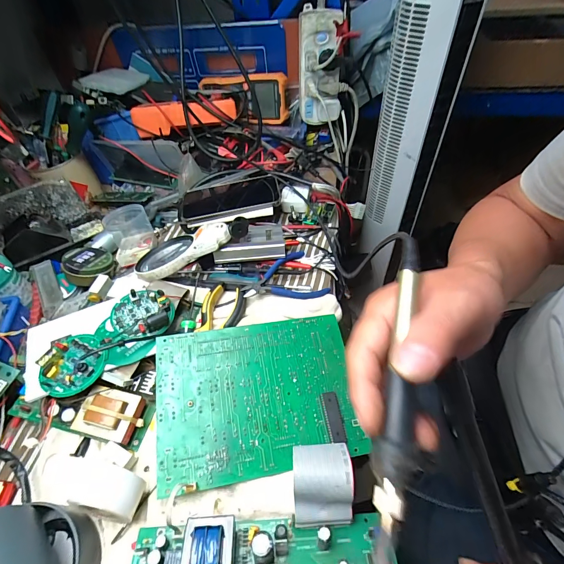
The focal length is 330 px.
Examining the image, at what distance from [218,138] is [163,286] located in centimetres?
32.3

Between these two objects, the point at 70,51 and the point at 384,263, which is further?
the point at 384,263

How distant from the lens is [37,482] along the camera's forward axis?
334mm

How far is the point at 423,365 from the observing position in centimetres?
16.4

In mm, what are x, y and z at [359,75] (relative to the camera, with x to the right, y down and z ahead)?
(176, -471, 748)

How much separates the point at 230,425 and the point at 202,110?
503mm

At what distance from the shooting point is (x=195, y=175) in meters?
0.591

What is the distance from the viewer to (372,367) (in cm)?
18.2

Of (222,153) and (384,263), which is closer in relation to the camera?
(222,153)

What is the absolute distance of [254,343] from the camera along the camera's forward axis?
38.9cm

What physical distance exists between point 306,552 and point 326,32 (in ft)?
2.415

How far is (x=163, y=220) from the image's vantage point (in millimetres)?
566

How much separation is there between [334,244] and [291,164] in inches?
6.70

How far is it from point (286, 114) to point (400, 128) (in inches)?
9.32

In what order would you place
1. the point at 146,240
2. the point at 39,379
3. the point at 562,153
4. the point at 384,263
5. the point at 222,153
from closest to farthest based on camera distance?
the point at 562,153
the point at 39,379
the point at 146,240
the point at 222,153
the point at 384,263

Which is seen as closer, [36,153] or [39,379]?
[39,379]

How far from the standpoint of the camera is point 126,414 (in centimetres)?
34.9

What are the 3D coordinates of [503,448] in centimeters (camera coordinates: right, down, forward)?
(22.6, 16.9, 33.5)

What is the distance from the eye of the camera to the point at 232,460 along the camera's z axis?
0.327 metres

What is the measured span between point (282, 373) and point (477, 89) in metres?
0.730

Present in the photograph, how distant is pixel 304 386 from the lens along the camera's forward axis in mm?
372

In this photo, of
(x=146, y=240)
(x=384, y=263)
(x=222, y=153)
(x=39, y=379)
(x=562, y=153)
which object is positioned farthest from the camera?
(x=384, y=263)

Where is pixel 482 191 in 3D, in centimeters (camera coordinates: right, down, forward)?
(79.7, -36.2, 130.8)
